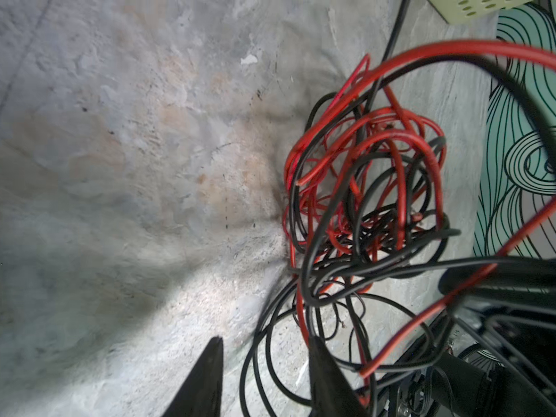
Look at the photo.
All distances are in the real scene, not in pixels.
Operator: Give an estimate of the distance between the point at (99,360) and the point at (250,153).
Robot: Roughly 11.4 cm.
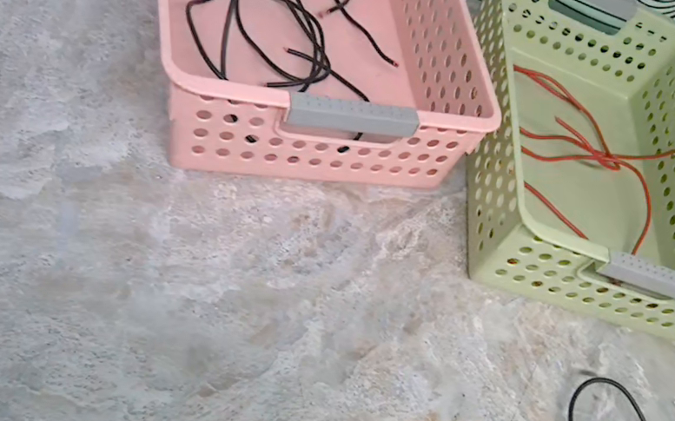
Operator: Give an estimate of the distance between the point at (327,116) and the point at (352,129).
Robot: Roughly 2.0 cm.
